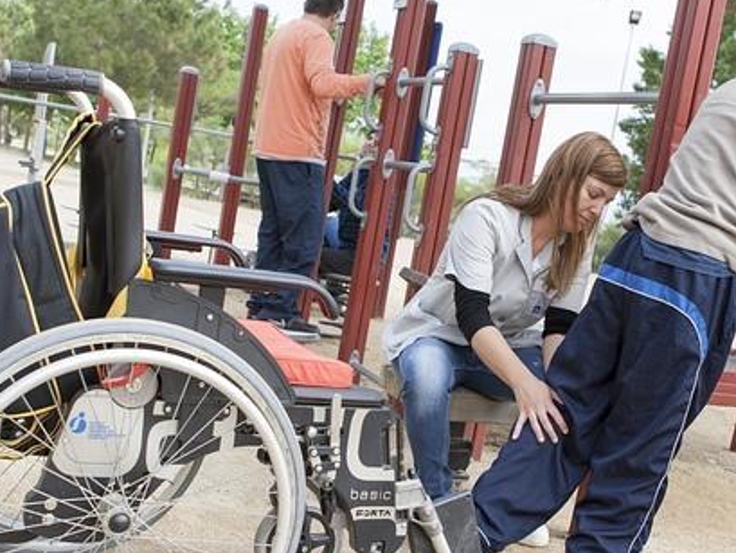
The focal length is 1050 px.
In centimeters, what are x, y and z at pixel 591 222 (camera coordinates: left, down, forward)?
(-52, -13, 246)

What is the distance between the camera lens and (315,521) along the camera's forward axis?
8.14 ft

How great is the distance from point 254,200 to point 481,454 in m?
13.9

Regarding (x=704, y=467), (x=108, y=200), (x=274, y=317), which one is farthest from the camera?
(x=274, y=317)

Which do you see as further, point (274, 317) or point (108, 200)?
point (274, 317)

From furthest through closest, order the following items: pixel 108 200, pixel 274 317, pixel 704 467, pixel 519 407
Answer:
pixel 274 317 → pixel 704 467 → pixel 519 407 → pixel 108 200

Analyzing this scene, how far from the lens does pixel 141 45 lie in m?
26.5

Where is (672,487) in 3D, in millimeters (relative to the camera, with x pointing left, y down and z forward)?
(-1085, 751, 3735)

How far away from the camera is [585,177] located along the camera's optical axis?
2.38 meters

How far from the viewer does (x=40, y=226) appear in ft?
6.24

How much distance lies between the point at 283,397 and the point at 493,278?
0.82 metres

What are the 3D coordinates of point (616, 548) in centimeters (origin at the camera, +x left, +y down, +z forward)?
(-49, 54, 208)

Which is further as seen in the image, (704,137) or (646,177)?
(646,177)

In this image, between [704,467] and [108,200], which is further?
[704,467]

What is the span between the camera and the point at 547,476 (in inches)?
85.9

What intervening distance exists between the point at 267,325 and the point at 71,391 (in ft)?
1.73

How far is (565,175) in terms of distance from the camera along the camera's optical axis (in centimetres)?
242

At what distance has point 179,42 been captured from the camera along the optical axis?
88.3ft

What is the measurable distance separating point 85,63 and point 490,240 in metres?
24.7

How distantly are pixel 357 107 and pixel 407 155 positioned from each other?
18169 millimetres

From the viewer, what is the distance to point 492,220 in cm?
247

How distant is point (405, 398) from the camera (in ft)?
8.03

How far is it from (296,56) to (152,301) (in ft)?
10.4
